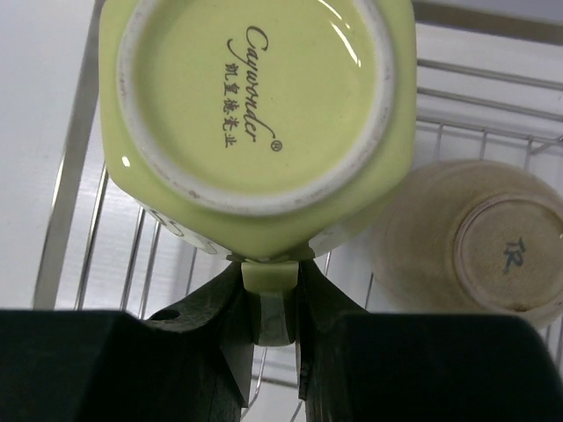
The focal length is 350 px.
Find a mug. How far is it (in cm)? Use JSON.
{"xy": [259, 116], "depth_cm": 8.6}
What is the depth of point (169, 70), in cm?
8.7
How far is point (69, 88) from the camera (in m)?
0.264
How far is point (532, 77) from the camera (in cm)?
25.1
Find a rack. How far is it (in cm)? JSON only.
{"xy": [522, 135], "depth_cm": 25.0}
